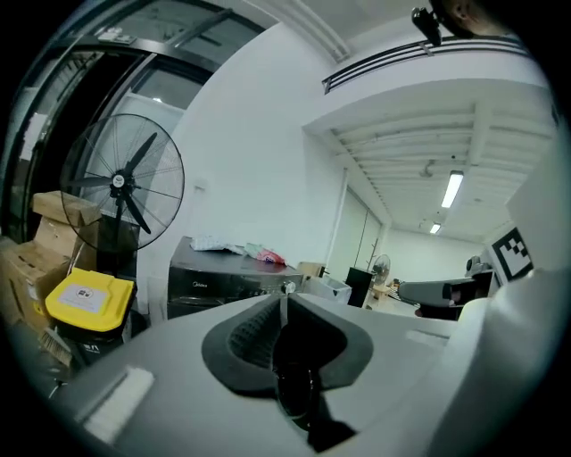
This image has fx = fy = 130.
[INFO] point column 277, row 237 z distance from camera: 1.46 meters
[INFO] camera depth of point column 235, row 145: 1.04 meters
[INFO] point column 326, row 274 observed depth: 2.08 meters
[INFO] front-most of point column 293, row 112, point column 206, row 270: point column 206, row 270
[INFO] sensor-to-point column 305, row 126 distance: 1.46 meters
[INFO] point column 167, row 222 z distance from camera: 0.66 meters
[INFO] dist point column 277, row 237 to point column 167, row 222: 1.03 meters
